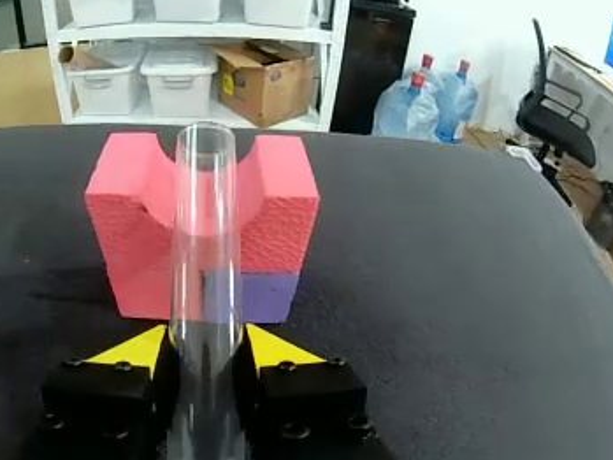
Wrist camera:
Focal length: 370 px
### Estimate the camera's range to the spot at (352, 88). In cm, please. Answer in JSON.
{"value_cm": 160.5}

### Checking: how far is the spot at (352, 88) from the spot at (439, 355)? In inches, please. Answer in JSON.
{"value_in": 62.7}

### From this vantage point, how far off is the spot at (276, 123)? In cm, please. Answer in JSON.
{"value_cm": 152.3}

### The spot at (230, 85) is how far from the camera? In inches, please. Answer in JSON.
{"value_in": 56.7}

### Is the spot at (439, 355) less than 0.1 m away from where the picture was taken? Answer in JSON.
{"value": false}

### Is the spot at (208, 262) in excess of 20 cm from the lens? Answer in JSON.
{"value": false}

